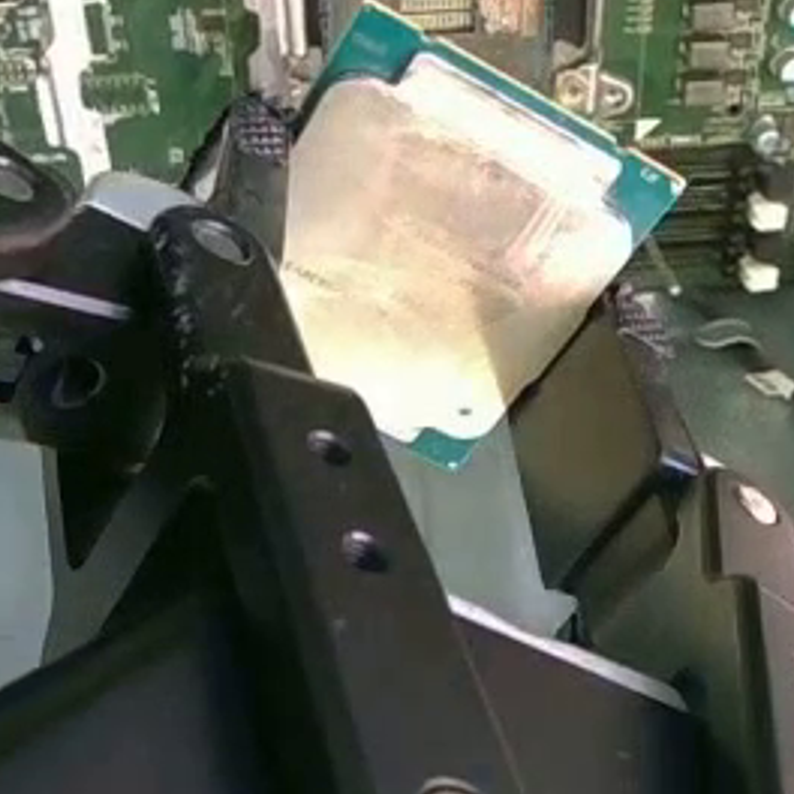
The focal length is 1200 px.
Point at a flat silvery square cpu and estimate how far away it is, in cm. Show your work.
Location: (461, 257)
Edge pixels: (290, 163), (576, 330)
Apparent size = √((576 − 290)² + (330 − 163)²) = 331 px
True size ≈ 4.1 cm
Depth = focal length × true size ÷ apparent size = 1200 × 4.1 ÷ 331 = 14.9 cm
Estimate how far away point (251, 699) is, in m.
0.07
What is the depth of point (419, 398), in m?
0.15
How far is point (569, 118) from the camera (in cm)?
13.8
